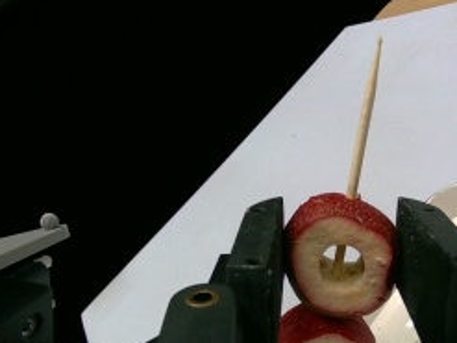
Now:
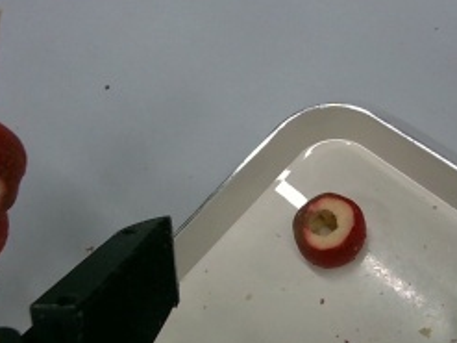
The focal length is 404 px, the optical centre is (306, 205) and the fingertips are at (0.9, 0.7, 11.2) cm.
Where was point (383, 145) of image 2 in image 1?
out of view
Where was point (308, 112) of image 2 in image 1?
[439, 193]
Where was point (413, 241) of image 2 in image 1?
out of view
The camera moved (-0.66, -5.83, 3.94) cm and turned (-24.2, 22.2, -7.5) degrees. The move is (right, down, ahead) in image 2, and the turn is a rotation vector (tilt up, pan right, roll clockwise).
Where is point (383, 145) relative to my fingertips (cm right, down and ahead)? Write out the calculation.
Match in image 1: out of view, so can't triangulate
Depth ≈ 17.4 cm
Right of the camera = (x - centre x) · depth / focal length = (383 - 306) · 17.4 / 404 = 3.3 cm
Down from the camera = (y - centre y) · depth / focal length = (145 - 205) · 17.4 / 404 = -2.6 cm
From the fingertips = (right, down, depth) - fingertips = (3.3, -2.6, 17.4) - (0.9, 0.7, 11.2) = (2.4, -3.3, 6.2) cm
Would closing now pinch that exact spot? no
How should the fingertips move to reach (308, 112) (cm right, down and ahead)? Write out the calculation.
Match in image 1: (439, 193)
Lens distortion: small
Without the rotation = (439, 193) rotated by (24.2, -22.2, 7.5) degrees = (293, 21)
Disparity in y = 21 - 112 = -91 px
Pixels from centre = 21 - 205 = -184 px
Depth = (focal length · move down - pixels from centre · move ahead) / disparity = (404 · (-5.83) - (-184) · 3.94) / (-91) = (-2355.32 - (-724.96)) / (-91) = -1630.36 / (-91) = 17.9 cm
Right of the camera = (x - centre x) · depth / focal length = (308 - 306) · 17.9 / 404 = 0.1 cm
Down from the camera = (y - centre y) · depth / focal length = (112 - 205) · 17.9 / 404 = -4.1 cm
From the fingertips = (right, down, depth) - fingertips = (0.1, -4.1, 17.9) - (0.9, 0.7, 11.2) = (-0.8, -4.8, 6.7) cm
Would closing now pinch that exact spot? no
